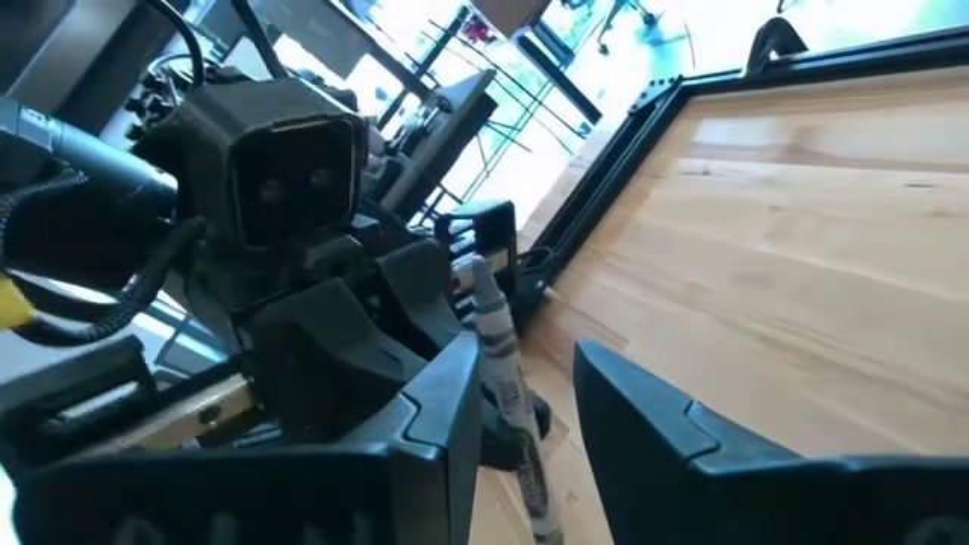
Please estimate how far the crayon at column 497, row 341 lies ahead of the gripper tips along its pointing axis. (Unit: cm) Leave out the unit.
1
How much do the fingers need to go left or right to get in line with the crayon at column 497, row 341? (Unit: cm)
1 left
